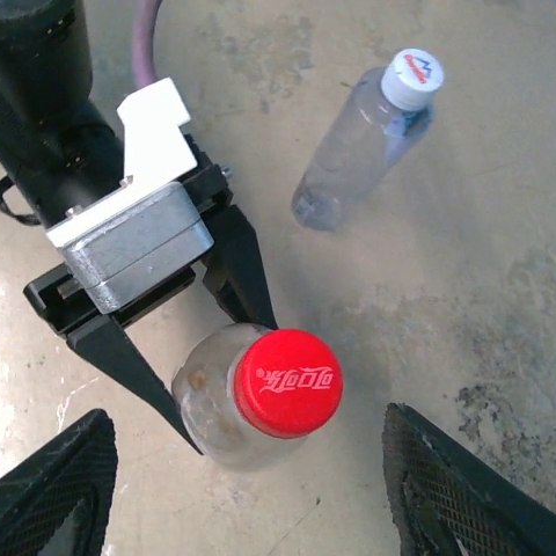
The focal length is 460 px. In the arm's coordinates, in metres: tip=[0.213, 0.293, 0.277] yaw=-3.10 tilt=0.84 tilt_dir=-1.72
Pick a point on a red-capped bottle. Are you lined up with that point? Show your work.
Red-capped bottle: at (203, 405)
Going straight down, the gripper lands at: (206, 432)
Gap right in the image ≈ -0.002 m
Gap up in the image ≈ 0.010 m
Image right, in the arm's axes = (cos(yaw), sin(yaw)) = (cos(-3.10), sin(-3.10)) = (-0.999, -0.042)
Image up, in the arm's axes = (-sin(yaw), cos(yaw)) = (0.042, -0.999)
Move = gap right · image right + gap up · image up = -0.002 · (-0.999, -0.042) + 0.010 · (0.042, -0.999) = (0.002, -0.010) m
Goal = tip + move = (0.213, 0.293) + (0.002, -0.010) = (0.215, 0.283) m
Length of the move = √(0.002² + (-0.010)²) = 0.010 m
Lined up (within 0.02 m)? 0.010 < 0.02, so yes
